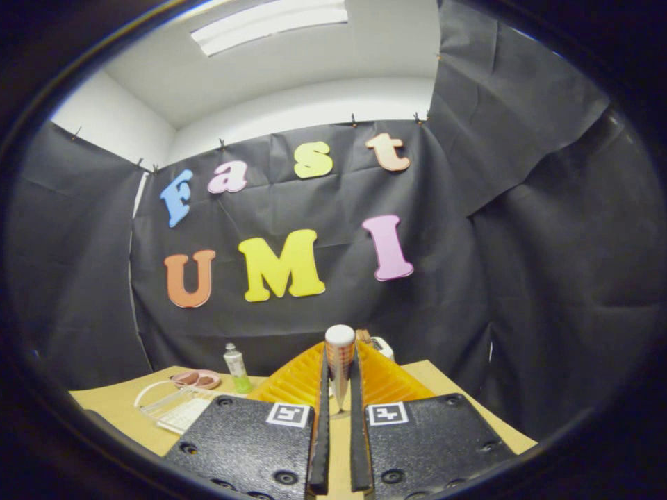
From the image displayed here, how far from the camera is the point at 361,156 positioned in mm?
1064

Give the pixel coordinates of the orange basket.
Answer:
(301, 378)

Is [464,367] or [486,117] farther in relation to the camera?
[464,367]

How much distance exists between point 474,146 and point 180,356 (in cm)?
176.8

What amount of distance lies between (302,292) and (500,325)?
2.851ft

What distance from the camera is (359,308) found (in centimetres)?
85.8

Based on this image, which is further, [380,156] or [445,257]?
[380,156]

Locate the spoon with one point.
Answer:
(340,361)

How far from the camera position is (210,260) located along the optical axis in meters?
0.928

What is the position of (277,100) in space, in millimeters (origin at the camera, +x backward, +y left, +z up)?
(-1361, 466, 1388)

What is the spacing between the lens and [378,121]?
3.698 feet

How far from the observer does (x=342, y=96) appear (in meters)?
1.303

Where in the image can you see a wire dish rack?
(171, 406)

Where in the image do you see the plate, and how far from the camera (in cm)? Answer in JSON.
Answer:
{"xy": [196, 379], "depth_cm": 59.0}

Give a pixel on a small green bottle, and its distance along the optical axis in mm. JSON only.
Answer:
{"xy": [237, 367], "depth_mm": 566}

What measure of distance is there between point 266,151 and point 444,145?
0.977 metres

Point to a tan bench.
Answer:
[119,406]

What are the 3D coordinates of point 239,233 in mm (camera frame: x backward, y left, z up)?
(-961, 431, 87)

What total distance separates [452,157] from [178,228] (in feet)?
4.891

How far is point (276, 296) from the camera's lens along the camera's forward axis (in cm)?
88.2

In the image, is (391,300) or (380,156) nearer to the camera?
(391,300)

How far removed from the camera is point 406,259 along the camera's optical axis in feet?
2.986

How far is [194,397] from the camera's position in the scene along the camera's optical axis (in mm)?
424
